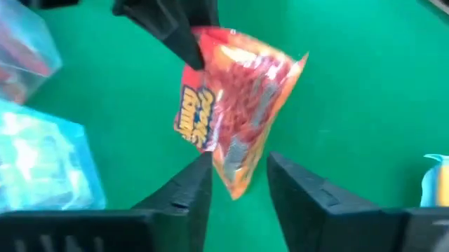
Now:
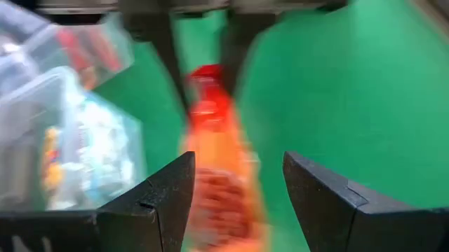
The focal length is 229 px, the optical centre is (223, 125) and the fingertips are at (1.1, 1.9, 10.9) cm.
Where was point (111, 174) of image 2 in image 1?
[49, 187]
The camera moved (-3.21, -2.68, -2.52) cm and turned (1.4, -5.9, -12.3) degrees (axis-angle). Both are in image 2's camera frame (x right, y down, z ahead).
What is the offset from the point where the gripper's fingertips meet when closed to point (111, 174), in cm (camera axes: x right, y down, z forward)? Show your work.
In image 1: (49, 187)
Lens distortion: small
With the camera's turn undone = (49, 187) rotated by (-1.4, 5.9, 12.3) degrees = (74, 155)
Shift in x = 74 - 111 = -37 px
Pixels from centre = 74 - 223 = -149 px
Depth = (focal length * move right - pixels from centre * move ahead) / shift = (229 * (-3.21) - (-149) * (-2.52)) / (-37) = (-735.09 - 375.48) / (-37) = -1110.57 / (-37) = 30.0 cm
Right of the camera: about -14.8 cm
Down from the camera: about 6.5 cm
Offset = (right, down, depth) - fingertips = (-14.8, 6.5, 30.0) - (1.1, 1.9, 10.9) = (-15.9, 4.6, 19.1) cm
Between the fingers? no
